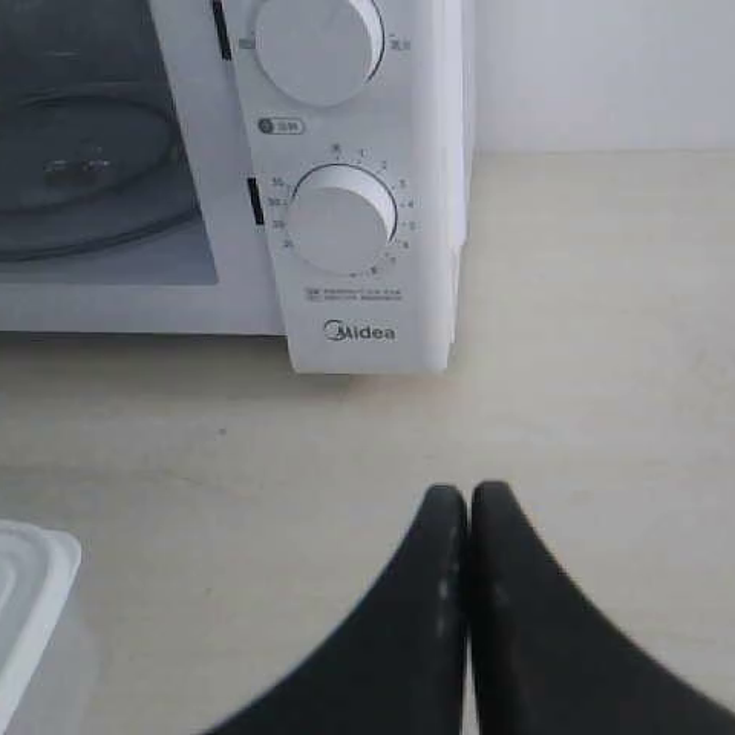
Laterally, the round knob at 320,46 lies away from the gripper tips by 51 millimeters to the left.
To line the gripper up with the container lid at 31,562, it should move 147 millimeters to the left and 91 millimeters down.
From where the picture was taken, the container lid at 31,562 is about 260 millimeters away.
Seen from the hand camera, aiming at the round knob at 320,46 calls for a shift up.
